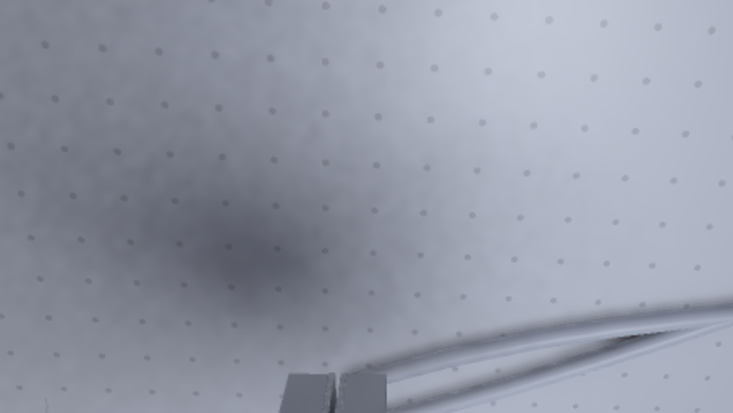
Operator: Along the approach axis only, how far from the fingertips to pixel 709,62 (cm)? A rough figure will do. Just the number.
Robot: 5
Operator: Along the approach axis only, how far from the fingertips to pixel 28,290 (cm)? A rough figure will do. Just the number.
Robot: 4
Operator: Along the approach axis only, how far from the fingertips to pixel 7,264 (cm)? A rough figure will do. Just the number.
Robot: 4
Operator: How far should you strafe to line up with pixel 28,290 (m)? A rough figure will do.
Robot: 0.09 left
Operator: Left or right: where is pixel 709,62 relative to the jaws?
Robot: right
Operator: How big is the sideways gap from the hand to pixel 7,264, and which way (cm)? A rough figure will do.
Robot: 9 left
